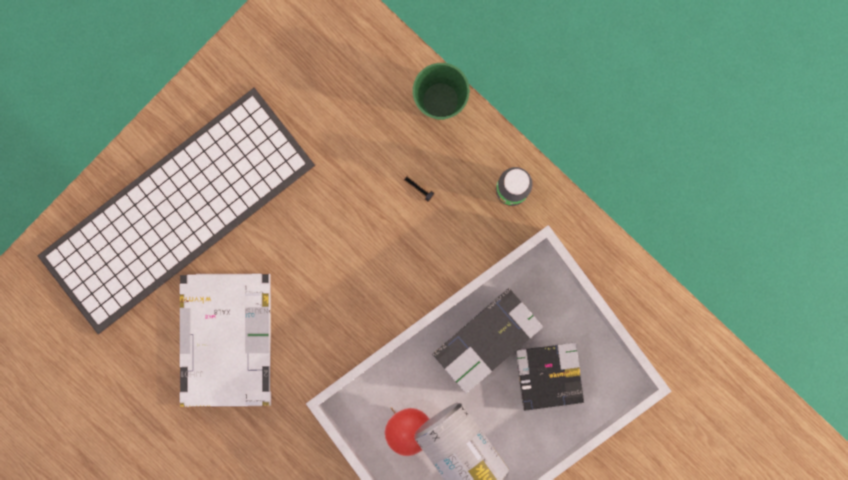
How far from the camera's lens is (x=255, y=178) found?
2.361m

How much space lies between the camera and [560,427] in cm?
235.7

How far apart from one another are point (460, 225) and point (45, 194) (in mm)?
944

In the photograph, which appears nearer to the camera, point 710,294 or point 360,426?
point 360,426

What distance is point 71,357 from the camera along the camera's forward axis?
236.6 centimetres

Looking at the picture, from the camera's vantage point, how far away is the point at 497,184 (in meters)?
2.317

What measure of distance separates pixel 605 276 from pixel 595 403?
0.544ft

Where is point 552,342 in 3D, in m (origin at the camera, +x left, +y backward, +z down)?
(-0.167, -2.363, 0.133)

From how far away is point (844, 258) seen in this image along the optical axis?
3.020 meters

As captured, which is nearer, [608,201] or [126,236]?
[126,236]

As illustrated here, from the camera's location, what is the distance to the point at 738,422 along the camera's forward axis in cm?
236.0

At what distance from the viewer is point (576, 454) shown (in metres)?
2.283

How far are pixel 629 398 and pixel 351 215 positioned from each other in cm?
43.3

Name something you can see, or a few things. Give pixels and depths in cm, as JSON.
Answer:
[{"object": "book", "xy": [225, 340], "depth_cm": 235.2}, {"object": "bottle", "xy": [514, 186], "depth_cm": 225.4}]

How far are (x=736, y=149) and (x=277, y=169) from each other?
97.9 cm

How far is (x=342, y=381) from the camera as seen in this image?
2.289 m

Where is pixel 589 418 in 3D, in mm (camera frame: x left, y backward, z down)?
(-215, -2357, 232)
